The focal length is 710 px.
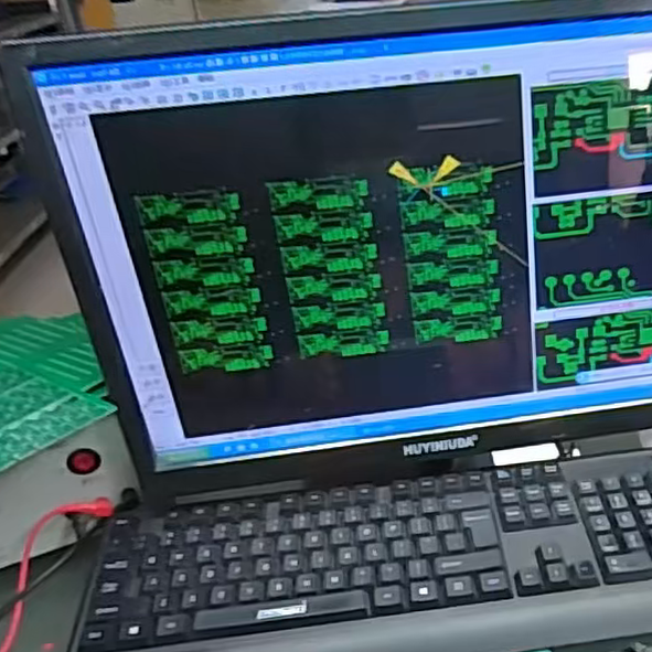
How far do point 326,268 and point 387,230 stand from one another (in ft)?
0.159

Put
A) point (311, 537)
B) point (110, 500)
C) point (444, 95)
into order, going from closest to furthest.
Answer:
point (311, 537) < point (110, 500) < point (444, 95)

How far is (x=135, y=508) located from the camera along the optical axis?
587 millimetres

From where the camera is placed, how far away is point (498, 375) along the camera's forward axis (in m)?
0.806

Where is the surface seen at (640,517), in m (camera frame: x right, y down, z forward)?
(0.228, 0.137, 0.473)

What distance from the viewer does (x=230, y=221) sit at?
19.25 inches

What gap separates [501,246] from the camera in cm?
48.6

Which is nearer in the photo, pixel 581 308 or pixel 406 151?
pixel 581 308

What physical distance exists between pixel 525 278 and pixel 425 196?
0.088 m

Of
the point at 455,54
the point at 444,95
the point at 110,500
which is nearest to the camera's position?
the point at 455,54

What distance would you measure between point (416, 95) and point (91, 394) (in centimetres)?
69.8

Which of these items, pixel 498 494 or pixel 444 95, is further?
pixel 444 95

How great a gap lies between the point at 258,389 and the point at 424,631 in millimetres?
562

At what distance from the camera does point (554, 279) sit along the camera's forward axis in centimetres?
49.2

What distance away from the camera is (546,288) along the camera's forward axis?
49.4 centimetres

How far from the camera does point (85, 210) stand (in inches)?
19.31

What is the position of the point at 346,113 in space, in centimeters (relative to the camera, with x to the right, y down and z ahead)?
(4.0, -29.0, 107.2)

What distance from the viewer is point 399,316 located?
50.4 centimetres

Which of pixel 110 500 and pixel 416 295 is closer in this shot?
pixel 416 295

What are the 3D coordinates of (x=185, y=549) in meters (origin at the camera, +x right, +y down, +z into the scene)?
(-0.099, 0.163, 0.524)

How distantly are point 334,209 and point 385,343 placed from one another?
96 mm

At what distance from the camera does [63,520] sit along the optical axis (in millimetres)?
582

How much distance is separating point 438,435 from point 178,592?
0.215 metres
